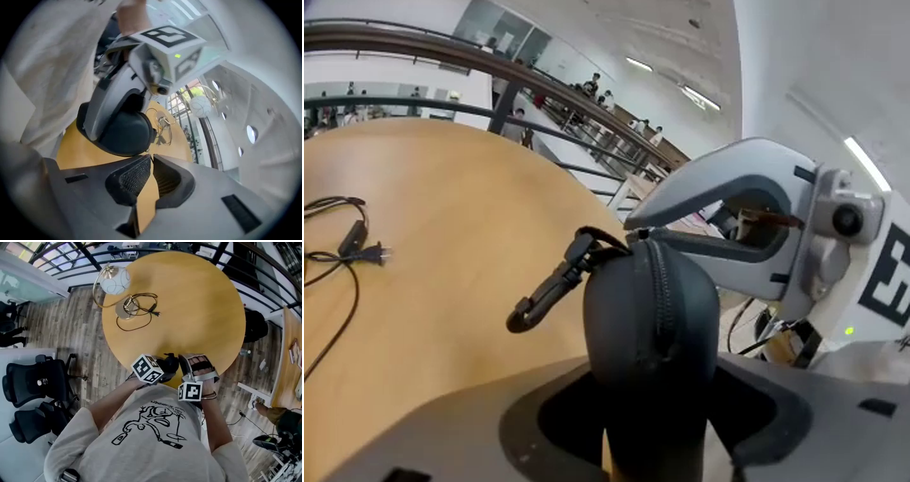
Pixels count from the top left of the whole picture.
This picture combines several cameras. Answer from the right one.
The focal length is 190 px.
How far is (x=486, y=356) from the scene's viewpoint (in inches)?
7.80

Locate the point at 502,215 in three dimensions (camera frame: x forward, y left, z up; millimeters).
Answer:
(390, 215, 55)

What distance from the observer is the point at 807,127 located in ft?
6.83

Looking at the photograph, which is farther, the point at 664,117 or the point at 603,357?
the point at 664,117

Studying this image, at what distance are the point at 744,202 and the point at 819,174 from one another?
0.05 meters

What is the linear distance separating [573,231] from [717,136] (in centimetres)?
571.6

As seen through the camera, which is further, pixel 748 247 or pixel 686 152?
pixel 686 152

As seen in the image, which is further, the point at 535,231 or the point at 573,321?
the point at 535,231

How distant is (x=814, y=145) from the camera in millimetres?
2267

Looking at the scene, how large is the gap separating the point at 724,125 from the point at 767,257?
5.96 m

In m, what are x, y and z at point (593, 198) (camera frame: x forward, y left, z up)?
(0.695, 0.052, 0.155)

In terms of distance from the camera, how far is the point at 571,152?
356.1 cm

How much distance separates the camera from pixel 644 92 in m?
4.86

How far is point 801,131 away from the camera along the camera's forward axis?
230.1 centimetres

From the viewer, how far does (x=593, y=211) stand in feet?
2.03

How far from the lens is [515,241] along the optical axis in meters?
0.36

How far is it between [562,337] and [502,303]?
0.10 metres
